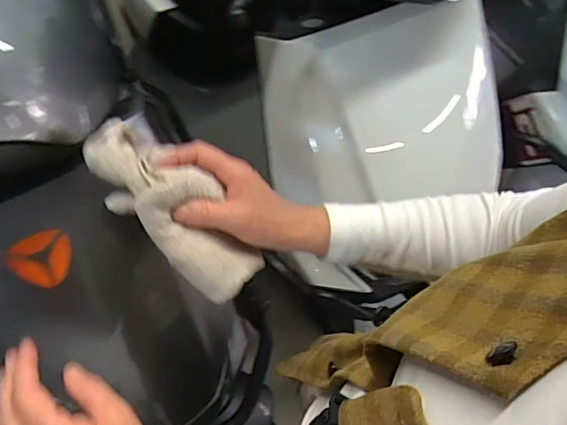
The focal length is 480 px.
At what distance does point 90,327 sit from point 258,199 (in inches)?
15.16

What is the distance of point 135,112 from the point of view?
542 millimetres

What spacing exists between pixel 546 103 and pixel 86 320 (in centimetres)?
99.3

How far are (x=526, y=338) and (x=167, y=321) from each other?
55.9cm

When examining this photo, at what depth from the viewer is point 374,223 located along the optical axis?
45.6 centimetres

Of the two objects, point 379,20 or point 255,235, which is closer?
point 255,235

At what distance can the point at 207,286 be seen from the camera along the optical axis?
1.357 feet

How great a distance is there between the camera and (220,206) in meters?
0.41

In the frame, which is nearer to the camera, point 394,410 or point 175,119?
point 394,410

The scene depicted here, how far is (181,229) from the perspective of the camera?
40.3 centimetres

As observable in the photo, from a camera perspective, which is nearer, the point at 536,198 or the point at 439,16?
the point at 536,198

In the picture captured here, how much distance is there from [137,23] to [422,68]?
82.7 cm

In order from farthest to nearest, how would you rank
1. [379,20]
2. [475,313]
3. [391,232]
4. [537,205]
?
1. [379,20]
2. [391,232]
3. [537,205]
4. [475,313]

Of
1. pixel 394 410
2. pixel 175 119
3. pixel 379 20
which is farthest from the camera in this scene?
pixel 175 119

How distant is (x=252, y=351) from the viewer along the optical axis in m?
0.79

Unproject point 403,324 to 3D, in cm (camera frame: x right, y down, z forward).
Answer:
(7.5, 7.1, 30.5)

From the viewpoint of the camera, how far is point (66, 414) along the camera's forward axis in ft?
1.04

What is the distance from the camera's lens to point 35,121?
0.42 metres

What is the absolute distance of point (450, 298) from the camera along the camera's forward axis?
30.5cm

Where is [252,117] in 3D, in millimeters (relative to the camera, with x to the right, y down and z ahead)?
(-80, -247, 1227)

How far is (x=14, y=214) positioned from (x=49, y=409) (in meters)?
0.36

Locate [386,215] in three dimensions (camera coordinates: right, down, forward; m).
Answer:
(0.098, 0.003, 0.462)

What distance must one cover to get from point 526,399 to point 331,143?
0.50 meters
